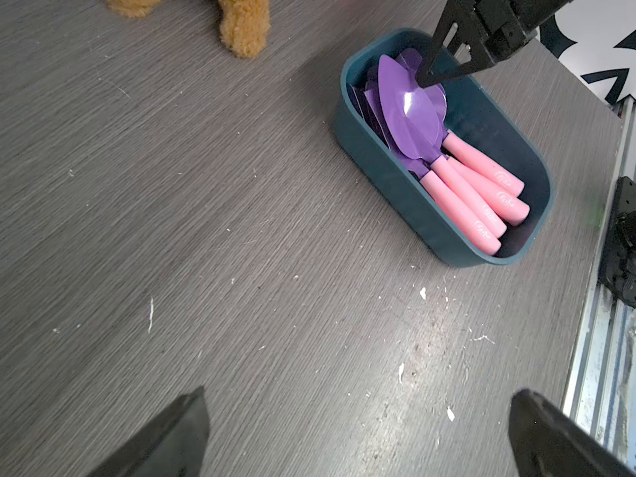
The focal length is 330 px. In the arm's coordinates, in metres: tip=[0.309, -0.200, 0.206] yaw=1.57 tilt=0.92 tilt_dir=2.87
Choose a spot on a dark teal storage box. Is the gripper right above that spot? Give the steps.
Dark teal storage box: pixel (383, 162)
Spot straight below the gripper: (273, 390)
Error right in the picture: about 0.082 m
Error up in the picture: about 0.186 m
Picture right, in the arm's axes = (cos(yaw), sin(yaw)) = (cos(1.57), sin(1.57)) = (0.001, 1.000)
Picture up, in the arm's axes = (-sin(yaw), cos(yaw)) = (-1.000, 0.001)
Move = error right * picture right + error up * picture up = 0.082 * (0.001, 1.000) + 0.186 * (-1.000, 0.001) = (-0.186, 0.082) m
Target = tip + move = (0.309, -0.200) + (-0.186, 0.082) = (0.123, -0.118) m
Length of the move = sqrt((-0.186)^2 + 0.082^2) = 0.203 m
Lined up (within 0.02 m)? 0.203 >= 0.02, so no
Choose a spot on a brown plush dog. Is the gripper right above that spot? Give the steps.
Brown plush dog: pixel (245, 2)
Spot straight below the gripper: (273, 390)
Error right in the picture: about -0.062 m
Error up in the picture: about 0.325 m
Picture right, in the arm's axes = (cos(yaw), sin(yaw)) = (cos(1.57), sin(1.57)) = (0.001, 1.000)
Picture up, in the arm's axes = (-sin(yaw), cos(yaw)) = (-1.000, 0.001)
Move = error right * picture right + error up * picture up = -0.062 * (0.001, 1.000) + 0.325 * (-1.000, 0.001) = (-0.325, -0.062) m
Target = tip + move = (0.309, -0.200) + (-0.325, -0.062) = (-0.016, -0.262) m
Length of the move = sqrt((-0.325)^2 + (-0.062)^2) = 0.331 m
Lined up (within 0.02 m)? 0.331 >= 0.02, so no
